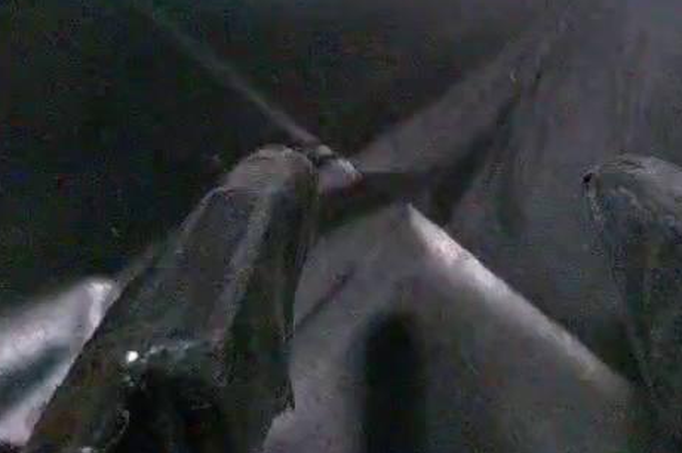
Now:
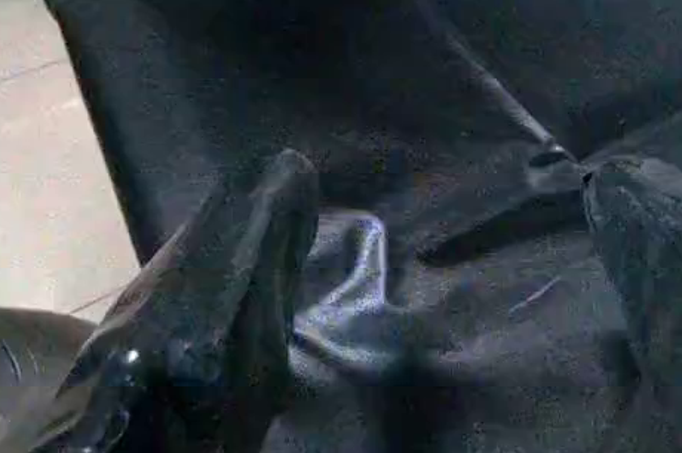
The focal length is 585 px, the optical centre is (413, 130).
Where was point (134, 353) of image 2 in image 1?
on the gripper
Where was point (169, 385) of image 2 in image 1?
on the gripper
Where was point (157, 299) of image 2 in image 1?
on the gripper
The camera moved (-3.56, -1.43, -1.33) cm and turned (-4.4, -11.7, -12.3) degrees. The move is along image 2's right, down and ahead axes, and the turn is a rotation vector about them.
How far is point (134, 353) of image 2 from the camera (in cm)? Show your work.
Match in image 1: it moves with the camera, so can't triangulate
Estimated depth ≈ 5.9 cm
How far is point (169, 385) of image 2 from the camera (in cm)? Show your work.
Match in image 1: it moves with the camera, so can't triangulate
Estimated depth ≈ 5.8 cm
